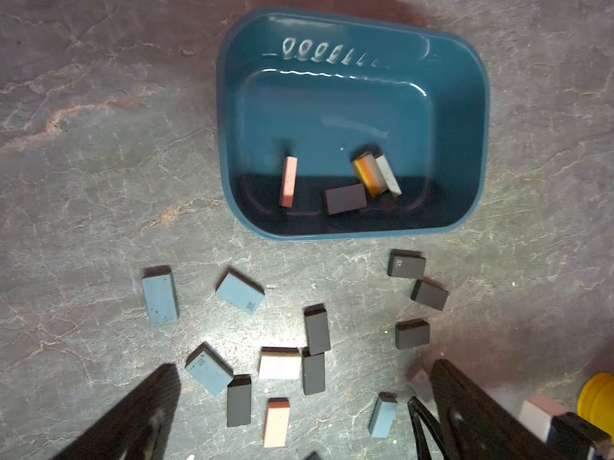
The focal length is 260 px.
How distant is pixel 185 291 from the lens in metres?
0.258

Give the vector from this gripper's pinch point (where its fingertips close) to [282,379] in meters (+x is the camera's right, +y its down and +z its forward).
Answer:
(-0.027, 0.109, 0.200)

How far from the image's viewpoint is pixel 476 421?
0.235ft

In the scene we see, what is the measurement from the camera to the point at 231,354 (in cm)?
27.8

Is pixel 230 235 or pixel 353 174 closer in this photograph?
pixel 230 235

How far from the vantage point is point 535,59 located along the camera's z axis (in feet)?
1.090

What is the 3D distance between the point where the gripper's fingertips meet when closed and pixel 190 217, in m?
0.201

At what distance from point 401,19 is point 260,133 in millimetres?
197

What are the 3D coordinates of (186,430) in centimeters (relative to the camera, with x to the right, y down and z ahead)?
(-12.8, 20.0, 27.5)

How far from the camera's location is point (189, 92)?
0.238 metres

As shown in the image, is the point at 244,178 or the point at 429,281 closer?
the point at 244,178

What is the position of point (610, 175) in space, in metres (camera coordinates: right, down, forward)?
(0.456, -0.077, 0.392)

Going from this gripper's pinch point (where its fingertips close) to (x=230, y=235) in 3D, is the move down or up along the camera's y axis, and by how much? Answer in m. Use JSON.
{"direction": "up", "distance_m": 0.044}

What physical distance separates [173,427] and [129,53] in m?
0.343

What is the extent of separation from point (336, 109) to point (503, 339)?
38.2cm

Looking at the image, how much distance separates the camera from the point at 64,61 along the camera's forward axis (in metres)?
0.212

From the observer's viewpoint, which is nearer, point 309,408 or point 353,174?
point 353,174

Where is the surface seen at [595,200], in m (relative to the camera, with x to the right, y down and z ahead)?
(0.431, -0.042, 0.390)

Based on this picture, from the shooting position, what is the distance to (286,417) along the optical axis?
0.958 ft

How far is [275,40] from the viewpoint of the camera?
218mm

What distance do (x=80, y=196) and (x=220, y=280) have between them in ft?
0.461

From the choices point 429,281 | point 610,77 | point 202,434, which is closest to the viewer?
point 202,434

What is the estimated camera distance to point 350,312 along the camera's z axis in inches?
12.14

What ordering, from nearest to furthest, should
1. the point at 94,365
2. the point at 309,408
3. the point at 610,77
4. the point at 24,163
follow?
the point at 24,163 < the point at 94,365 < the point at 309,408 < the point at 610,77

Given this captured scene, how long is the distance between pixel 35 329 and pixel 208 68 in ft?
0.892

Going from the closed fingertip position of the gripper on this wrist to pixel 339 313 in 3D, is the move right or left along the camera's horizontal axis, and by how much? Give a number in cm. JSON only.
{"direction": "right", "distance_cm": 3.8}

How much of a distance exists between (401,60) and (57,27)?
306 mm
